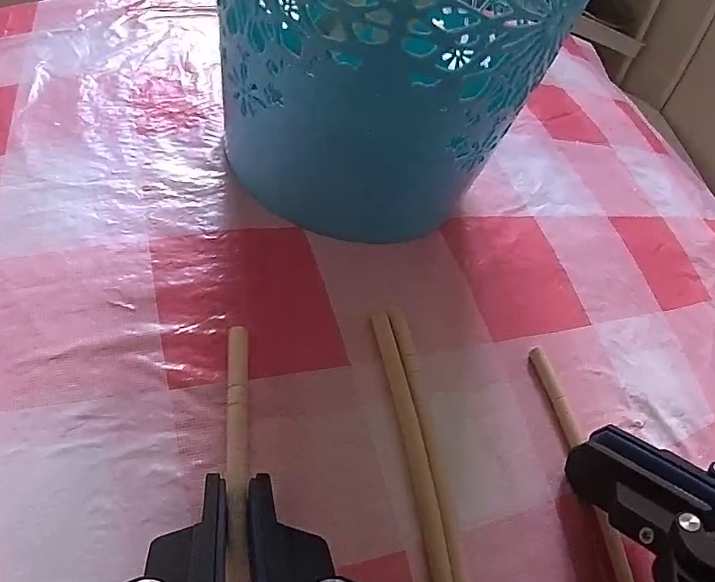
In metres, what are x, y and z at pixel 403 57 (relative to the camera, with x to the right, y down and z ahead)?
(0.014, -0.058, 0.121)

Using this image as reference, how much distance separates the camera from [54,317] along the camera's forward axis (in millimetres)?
134

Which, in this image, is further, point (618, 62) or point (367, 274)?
point (618, 62)

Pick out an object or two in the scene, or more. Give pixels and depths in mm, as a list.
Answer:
- tall blue cut-out basket (400,31): 114 mm
- wooden chopstick (238,402): 136 mm

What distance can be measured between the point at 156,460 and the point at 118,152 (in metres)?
0.123

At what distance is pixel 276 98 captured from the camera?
0.475 feet

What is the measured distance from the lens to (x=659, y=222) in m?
0.260

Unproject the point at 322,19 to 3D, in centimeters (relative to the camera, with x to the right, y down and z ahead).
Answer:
(-0.5, -6.7, 11.6)

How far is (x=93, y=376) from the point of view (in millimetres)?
127

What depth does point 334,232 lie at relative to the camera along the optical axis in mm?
181

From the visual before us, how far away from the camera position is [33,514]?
100 mm

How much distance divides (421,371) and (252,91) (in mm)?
100

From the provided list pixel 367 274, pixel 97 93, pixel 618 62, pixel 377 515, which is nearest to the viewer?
pixel 377 515

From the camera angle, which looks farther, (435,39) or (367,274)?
(367,274)

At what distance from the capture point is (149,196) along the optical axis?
171 millimetres

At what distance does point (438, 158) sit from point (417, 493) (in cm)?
9.8

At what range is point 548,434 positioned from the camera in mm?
160

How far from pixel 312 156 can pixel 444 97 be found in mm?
46
